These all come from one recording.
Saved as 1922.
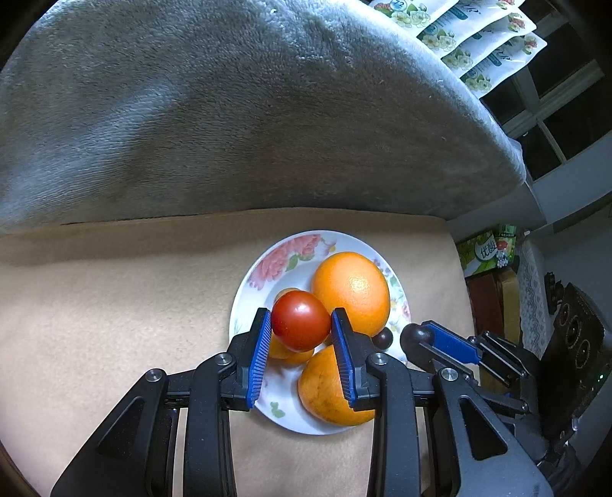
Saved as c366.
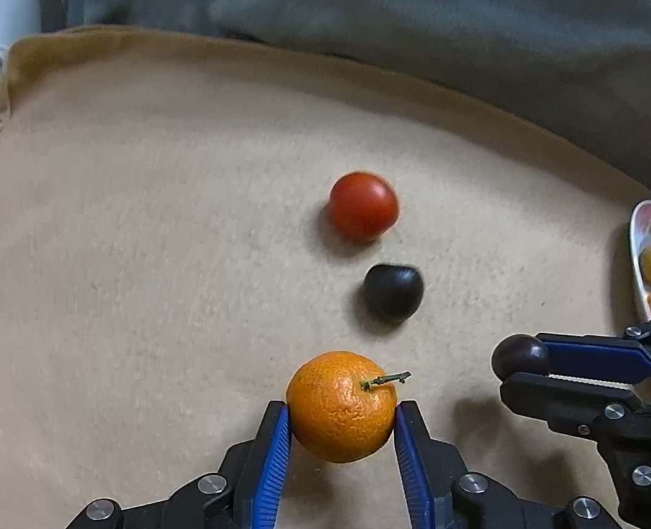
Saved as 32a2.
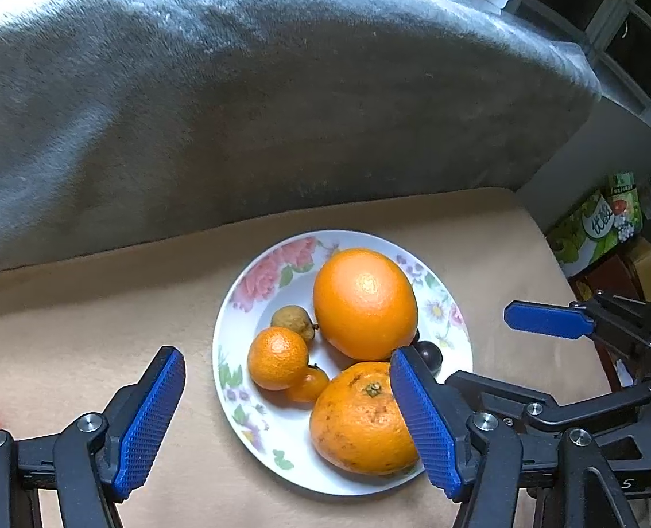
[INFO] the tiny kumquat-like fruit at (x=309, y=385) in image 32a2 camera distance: 200 millimeters
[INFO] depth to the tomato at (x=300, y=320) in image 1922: 110 millimeters
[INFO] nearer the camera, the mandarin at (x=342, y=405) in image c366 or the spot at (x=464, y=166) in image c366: The mandarin at (x=342, y=405) in image c366
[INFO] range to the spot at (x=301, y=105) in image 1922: 117 millimeters
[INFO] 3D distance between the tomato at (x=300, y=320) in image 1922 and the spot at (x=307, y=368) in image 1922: 75 millimeters
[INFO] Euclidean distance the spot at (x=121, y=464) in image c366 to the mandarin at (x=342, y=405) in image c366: 88 millimeters
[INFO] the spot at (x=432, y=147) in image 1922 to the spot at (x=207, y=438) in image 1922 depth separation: 130 millimeters
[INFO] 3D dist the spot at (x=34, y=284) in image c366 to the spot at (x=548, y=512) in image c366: 204 millimeters
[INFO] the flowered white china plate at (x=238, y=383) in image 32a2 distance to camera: 189 millimeters
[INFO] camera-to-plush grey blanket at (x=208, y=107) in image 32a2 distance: 152 millimeters
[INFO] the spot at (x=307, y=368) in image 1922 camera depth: 161 millimeters
